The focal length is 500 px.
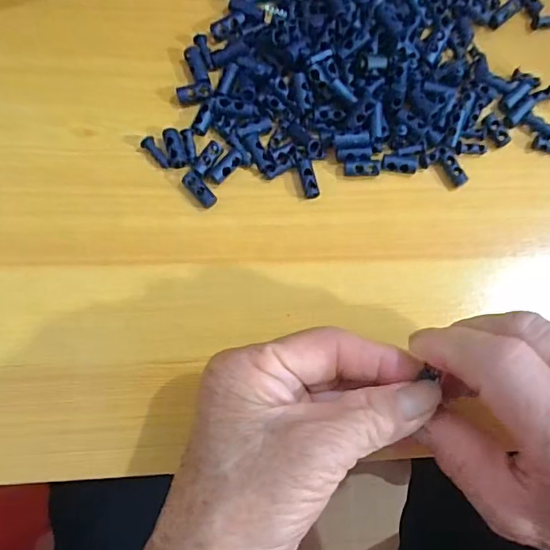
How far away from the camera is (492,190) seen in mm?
267

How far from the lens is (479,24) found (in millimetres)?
290

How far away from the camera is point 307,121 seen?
0.270m

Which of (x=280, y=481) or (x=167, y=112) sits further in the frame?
(x=167, y=112)

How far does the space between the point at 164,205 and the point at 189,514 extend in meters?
0.156

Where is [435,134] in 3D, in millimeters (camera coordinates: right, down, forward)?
(85, -72, 267)

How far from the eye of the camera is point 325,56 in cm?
27.0

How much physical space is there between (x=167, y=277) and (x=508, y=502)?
182 millimetres

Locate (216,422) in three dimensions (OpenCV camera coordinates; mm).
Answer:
(-20, 53, 176)

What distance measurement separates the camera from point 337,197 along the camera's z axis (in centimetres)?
26.5

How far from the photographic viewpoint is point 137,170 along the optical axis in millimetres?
269

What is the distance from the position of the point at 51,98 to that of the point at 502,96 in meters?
0.233

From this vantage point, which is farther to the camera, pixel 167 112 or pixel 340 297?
pixel 167 112

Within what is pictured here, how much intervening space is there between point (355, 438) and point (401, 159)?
0.155 m

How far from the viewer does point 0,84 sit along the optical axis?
0.911 feet

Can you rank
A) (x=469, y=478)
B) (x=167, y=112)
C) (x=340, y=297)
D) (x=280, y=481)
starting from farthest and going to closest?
(x=167, y=112) → (x=340, y=297) → (x=469, y=478) → (x=280, y=481)

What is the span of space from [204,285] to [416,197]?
0.391ft

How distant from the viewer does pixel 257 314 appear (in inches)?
9.84

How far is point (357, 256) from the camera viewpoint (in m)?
0.257

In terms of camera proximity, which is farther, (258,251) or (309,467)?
(258,251)

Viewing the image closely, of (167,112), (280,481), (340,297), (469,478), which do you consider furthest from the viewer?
(167,112)

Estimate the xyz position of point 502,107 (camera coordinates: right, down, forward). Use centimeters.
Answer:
(12.5, -9.0, 27.4)

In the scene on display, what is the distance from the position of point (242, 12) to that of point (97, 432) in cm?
22.4
